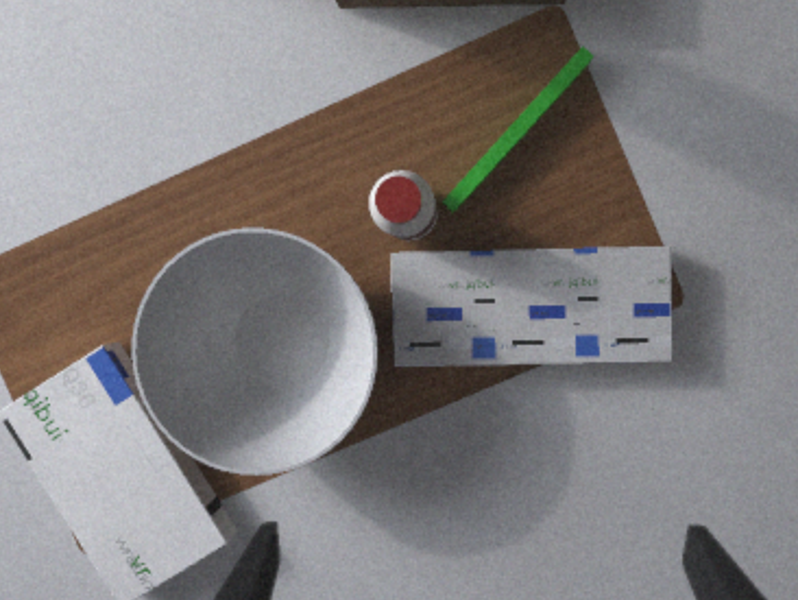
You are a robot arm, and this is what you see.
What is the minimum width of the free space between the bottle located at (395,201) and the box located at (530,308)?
Approx. 0.4 in
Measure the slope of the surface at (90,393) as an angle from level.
Approx. 0°
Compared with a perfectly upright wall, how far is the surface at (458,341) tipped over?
Approx. 90°
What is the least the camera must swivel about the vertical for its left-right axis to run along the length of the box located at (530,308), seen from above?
Approx. 1°
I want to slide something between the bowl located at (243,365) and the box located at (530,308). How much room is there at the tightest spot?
Approx. 0.9 in
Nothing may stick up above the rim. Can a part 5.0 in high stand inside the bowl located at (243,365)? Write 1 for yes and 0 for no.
0
